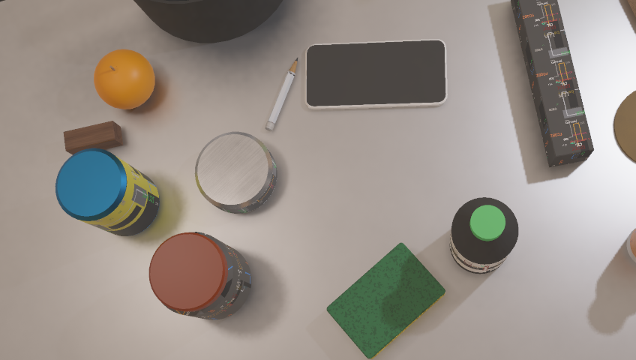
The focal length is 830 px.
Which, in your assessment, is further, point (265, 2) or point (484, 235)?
point (265, 2)

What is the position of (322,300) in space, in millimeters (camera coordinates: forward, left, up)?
(876, -4, -127)

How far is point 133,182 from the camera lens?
84.0 cm

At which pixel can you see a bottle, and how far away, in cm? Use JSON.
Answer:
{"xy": [483, 235], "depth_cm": 72.5}

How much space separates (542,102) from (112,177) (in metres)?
0.437

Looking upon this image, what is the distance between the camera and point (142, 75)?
35.62 inches

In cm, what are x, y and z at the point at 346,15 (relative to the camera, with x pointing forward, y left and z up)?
(94.1, -3.3, 18.6)

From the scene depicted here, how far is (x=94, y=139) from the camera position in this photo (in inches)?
36.29

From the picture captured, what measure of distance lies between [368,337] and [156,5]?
403mm

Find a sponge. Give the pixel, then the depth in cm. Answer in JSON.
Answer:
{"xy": [385, 301], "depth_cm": 83.6}

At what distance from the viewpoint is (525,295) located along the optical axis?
2.786ft

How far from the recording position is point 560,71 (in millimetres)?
846

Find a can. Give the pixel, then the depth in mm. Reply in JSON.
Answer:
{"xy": [235, 172], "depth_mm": 882}

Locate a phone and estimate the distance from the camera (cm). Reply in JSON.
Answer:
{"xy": [376, 74], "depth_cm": 91.2}

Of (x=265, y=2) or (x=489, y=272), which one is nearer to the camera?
(x=489, y=272)

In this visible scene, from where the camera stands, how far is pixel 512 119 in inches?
35.02

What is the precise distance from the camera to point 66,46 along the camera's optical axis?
0.980m

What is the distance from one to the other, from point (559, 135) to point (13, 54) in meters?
0.632

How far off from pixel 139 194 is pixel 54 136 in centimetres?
17.0

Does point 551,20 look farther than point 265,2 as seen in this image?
No

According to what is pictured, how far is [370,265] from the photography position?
0.877m
